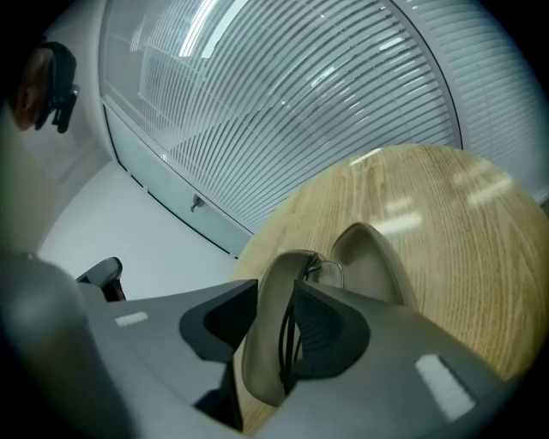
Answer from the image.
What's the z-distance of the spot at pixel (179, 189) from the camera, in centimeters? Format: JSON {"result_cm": 86.2}
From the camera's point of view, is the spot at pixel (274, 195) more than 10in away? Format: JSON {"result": true}
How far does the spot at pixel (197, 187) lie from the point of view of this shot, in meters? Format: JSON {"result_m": 0.750}
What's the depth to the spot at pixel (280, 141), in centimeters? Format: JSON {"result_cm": 40.8}
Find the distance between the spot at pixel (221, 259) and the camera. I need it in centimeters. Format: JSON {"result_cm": 164.1}
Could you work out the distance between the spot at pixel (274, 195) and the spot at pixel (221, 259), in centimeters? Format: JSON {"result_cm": 142.2}
